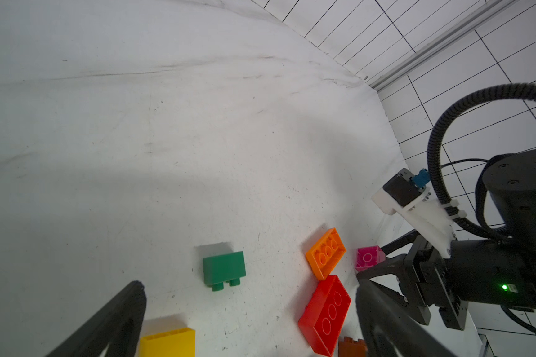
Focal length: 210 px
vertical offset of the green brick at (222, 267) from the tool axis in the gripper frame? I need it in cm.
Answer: Move the gripper 5.1 centimeters down.
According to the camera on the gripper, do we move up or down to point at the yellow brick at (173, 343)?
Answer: Move the hand down.
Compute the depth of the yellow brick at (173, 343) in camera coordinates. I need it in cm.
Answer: Estimated at 13.0 centimeters.
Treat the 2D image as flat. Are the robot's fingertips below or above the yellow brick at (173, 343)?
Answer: The robot's fingertips appear above the yellow brick at (173, 343) in the 2D image.
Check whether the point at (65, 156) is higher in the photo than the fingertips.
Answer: Yes.
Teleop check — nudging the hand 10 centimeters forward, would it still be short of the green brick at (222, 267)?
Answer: No.
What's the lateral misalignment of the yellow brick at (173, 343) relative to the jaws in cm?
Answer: Something like 4.7 centimeters to the left.
